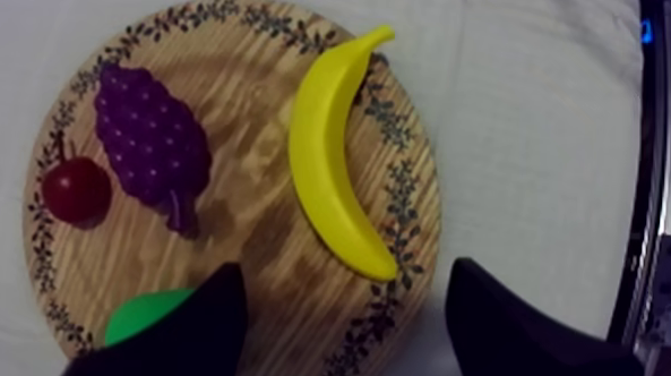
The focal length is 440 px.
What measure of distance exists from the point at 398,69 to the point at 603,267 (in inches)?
8.37

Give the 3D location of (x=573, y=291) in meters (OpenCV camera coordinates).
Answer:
(0.171, 0.074, 0.275)

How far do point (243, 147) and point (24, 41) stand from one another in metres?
0.28

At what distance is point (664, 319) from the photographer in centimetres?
24.4

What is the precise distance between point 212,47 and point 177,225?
146 mm

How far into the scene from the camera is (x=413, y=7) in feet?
1.04

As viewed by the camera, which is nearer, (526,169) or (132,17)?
(526,169)

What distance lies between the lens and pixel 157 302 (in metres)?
0.25

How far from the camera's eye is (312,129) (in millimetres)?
266

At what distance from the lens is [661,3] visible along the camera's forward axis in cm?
29.9

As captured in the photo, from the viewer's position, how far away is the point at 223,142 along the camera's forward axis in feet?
1.02

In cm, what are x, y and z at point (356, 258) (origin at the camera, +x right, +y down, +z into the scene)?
(1.3, 4.2, 25.6)

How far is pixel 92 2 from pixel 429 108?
0.33 meters

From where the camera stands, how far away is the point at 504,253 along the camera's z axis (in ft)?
0.93

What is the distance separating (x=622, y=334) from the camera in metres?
0.27

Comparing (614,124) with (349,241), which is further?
(614,124)

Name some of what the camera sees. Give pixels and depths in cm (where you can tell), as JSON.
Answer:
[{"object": "wooden board", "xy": [266, 287], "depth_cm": 29.3}, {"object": "small red fruit", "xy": [72, 191], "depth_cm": 27.1}, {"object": "banana", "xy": [333, 150], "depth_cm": 26.9}, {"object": "green pear", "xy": [147, 315]}, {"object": "grapes", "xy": [147, 138], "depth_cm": 25.8}]
